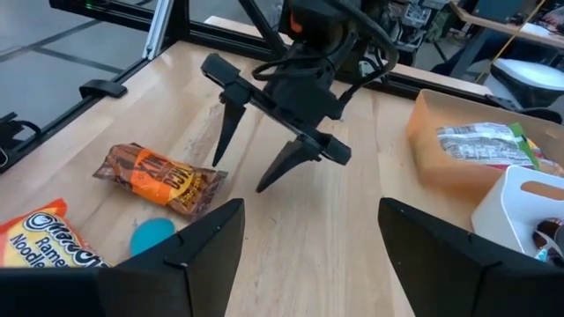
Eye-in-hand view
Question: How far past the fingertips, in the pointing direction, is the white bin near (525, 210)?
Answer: about 22.4 centimeters

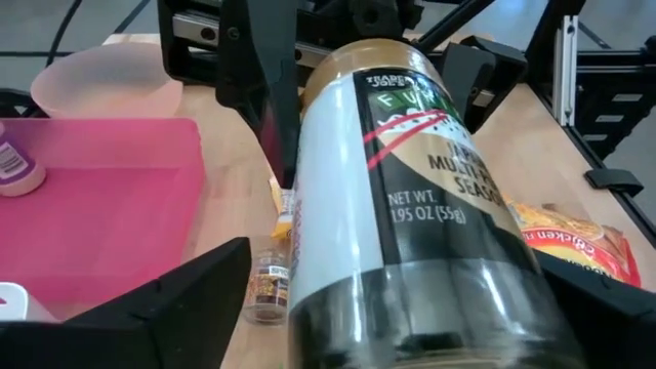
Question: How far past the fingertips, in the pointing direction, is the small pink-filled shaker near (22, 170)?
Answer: about 24.5 centimeters

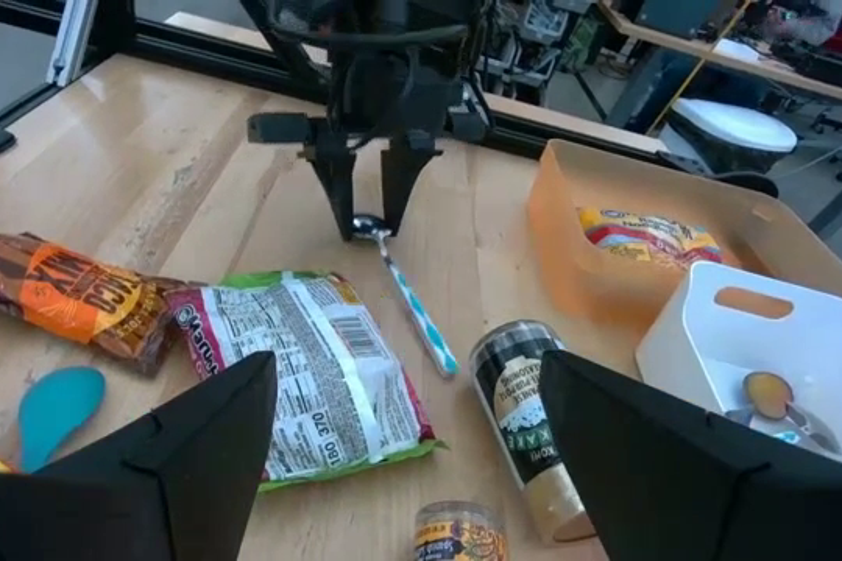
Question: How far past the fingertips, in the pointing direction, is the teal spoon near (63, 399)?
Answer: about 12.1 centimeters

